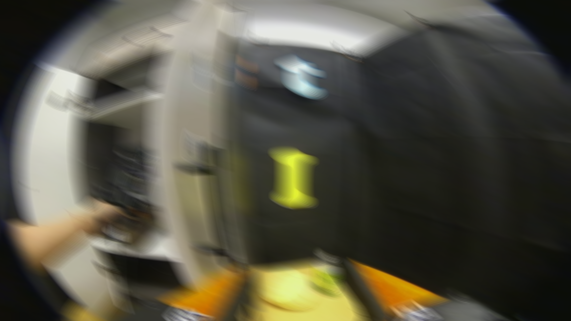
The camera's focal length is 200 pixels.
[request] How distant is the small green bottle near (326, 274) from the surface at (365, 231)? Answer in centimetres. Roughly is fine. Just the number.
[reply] 54
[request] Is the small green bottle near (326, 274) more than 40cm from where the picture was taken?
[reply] Yes.
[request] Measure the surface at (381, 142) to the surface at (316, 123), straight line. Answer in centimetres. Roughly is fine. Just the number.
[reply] 39
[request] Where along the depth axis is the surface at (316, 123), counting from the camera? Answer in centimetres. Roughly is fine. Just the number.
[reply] 110
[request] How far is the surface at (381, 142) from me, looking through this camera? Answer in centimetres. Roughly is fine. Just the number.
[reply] 92
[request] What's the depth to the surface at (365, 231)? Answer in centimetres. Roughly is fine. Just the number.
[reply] 101
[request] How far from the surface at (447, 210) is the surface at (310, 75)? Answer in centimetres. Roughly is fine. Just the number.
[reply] 107
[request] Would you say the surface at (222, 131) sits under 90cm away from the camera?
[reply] Yes.
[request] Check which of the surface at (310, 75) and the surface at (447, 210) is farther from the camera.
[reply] surface at (310, 75)
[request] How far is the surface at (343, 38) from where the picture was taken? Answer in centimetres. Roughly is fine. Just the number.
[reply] 119
